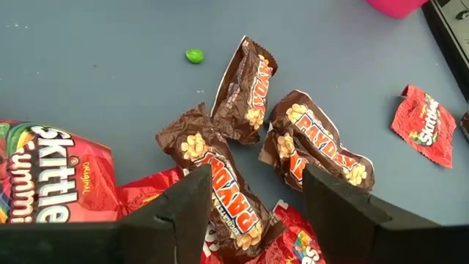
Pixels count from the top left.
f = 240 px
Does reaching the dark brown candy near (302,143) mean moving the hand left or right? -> right
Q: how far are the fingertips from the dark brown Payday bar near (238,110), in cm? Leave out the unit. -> 6.5
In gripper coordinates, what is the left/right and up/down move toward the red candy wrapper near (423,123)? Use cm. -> right 18.9 and down 2.2
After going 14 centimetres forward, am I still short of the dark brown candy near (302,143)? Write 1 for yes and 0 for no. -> 0
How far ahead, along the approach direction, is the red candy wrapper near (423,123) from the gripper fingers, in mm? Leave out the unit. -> 143
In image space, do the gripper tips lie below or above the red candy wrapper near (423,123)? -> below
